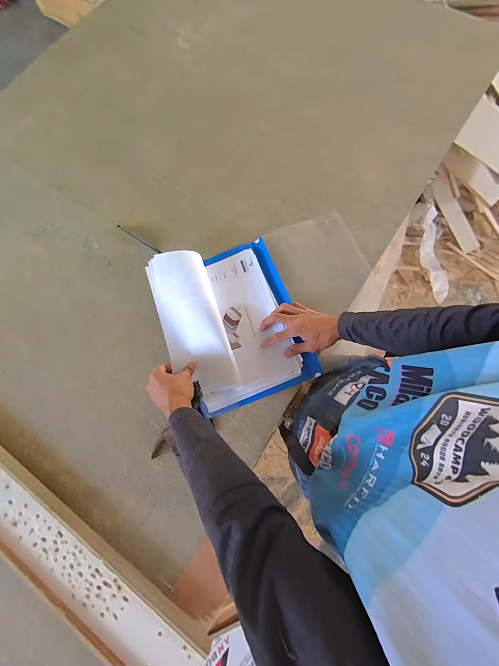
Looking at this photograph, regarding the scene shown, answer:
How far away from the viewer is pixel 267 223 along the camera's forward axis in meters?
0.671

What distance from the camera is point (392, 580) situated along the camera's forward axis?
0.204 metres

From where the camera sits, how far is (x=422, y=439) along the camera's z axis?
0.284 meters

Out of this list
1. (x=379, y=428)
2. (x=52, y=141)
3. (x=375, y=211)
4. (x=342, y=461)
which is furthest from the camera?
(x=52, y=141)

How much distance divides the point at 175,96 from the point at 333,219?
1.992 feet

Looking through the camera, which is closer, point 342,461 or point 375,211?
point 342,461

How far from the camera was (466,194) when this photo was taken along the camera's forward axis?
1271 millimetres

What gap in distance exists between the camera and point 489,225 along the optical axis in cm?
134.1

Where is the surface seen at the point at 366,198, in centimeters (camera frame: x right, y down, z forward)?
(29.5, -33.7, 66.8)

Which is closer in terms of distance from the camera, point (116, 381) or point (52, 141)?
point (116, 381)

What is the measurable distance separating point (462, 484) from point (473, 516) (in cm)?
2.6

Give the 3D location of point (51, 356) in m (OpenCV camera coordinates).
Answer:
(-0.440, 0.053, 0.592)

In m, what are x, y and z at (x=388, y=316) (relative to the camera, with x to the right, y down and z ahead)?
(0.239, -0.028, 0.458)

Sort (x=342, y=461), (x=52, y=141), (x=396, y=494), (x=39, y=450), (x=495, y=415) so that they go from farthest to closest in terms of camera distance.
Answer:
(x=52, y=141)
(x=39, y=450)
(x=342, y=461)
(x=396, y=494)
(x=495, y=415)

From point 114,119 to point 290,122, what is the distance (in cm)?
50.0

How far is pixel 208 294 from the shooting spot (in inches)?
22.65

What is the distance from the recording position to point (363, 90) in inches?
29.88

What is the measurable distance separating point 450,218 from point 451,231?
74 mm

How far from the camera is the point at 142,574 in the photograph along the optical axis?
0.483m

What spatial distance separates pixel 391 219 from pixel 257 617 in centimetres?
75.3

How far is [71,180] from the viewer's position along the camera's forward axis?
70.6cm

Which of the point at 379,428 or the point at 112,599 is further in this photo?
the point at 112,599

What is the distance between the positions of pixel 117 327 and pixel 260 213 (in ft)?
1.453
